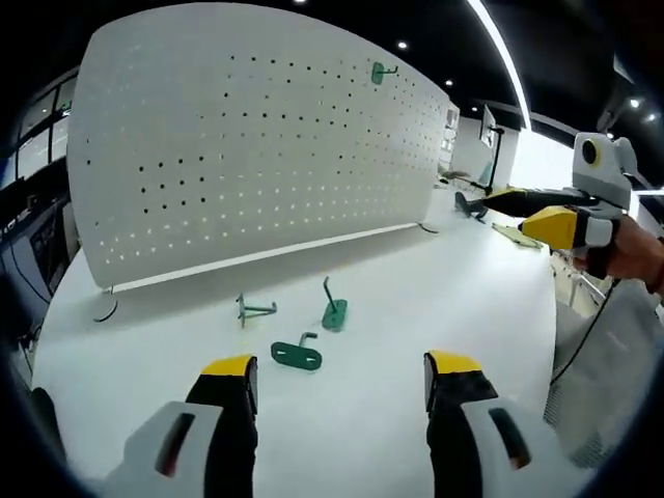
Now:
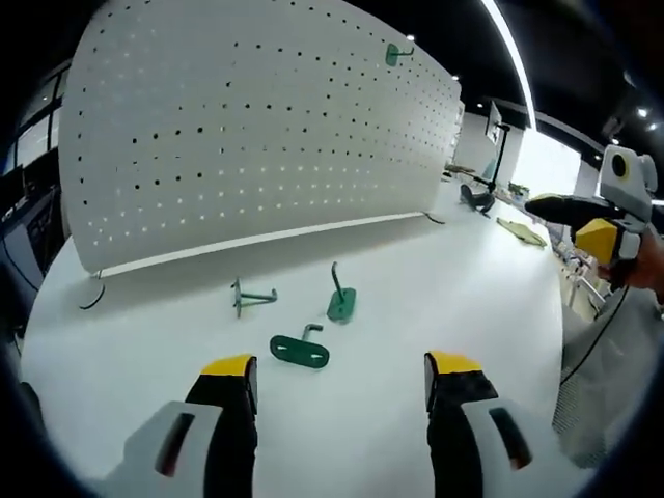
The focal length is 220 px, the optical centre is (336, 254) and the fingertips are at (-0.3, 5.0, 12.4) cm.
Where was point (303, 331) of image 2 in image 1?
[300, 339]
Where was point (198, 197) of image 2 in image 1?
[202, 219]
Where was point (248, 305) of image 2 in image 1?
[251, 317]
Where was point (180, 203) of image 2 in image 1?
[185, 225]
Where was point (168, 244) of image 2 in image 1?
[176, 262]
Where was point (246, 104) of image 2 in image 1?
[242, 133]
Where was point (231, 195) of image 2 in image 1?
[232, 217]
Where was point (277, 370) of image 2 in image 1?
[277, 373]
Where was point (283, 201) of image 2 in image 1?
[280, 221]
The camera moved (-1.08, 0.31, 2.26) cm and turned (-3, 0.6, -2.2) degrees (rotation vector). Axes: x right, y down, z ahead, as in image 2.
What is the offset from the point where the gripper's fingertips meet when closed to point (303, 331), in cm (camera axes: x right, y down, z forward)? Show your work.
Match in image 1: (300, 339)
Lens distortion: small
With the camera's turn undone = (300, 339) rotated by (3, -0.6, 2.2) degrees = (295, 325)
Parallax in x = 295 - 303 = -8 px, too small to triangulate
Depth ≈ 18.1 cm
Right of the camera ≈ -2.9 cm
Down from the camera ≈ 6.7 cm
From the fingertips = (right, down, depth) - fingertips = (-2.9, 6.7, 18.1) - (-0.3, 5.0, 12.4) = (-2.6, 1.7, 5.7) cm
Would the fingertips close on that exact spot? no
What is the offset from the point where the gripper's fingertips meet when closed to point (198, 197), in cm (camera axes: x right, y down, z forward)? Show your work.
Match in image 1: (202, 219)
Lens distortion: too large to triangulate
Depth ≈ 21.0 cm
Right of the camera ≈ -15.8 cm
Down from the camera ≈ -6.5 cm
From the fingertips = (right, down, depth) - fingertips = (-15.8, -6.5, 21.0) - (-0.3, 5.0, 12.4) = (-15.5, -11.5, 8.6) cm
Would the fingertips close on that exact spot? no
